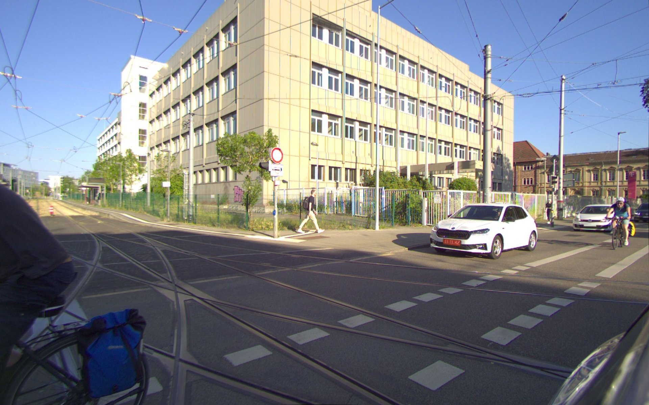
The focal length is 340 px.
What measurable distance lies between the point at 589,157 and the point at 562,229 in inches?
3039

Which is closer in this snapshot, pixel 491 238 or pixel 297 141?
pixel 491 238

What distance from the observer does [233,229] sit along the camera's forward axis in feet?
53.0

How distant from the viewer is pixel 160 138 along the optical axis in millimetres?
54298

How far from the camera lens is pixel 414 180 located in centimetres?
2382

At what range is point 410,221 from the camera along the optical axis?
61.9 ft

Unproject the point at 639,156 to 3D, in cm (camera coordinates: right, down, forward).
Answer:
(6611, -840, 6947)

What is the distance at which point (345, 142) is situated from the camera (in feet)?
119

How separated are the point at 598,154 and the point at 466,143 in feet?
150

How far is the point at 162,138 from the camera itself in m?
52.8

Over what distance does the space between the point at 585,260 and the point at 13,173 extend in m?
10.5

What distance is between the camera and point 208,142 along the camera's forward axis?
3912cm

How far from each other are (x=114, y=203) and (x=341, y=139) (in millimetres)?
25416

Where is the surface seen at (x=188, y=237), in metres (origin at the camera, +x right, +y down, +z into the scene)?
(-5.04, 1.42, 12.85)

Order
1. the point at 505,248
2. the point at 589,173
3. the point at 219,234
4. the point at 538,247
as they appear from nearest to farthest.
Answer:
the point at 505,248
the point at 538,247
the point at 219,234
the point at 589,173

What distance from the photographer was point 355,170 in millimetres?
37519

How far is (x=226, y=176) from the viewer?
35654 mm

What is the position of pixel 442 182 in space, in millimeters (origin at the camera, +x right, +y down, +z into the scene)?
(18171, -2270, 49615)

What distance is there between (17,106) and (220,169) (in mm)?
20866

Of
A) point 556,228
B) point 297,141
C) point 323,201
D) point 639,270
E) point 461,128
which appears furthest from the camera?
point 461,128

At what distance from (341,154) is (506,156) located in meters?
43.6

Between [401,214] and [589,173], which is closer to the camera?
[401,214]

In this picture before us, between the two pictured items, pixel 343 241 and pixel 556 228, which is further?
pixel 556 228
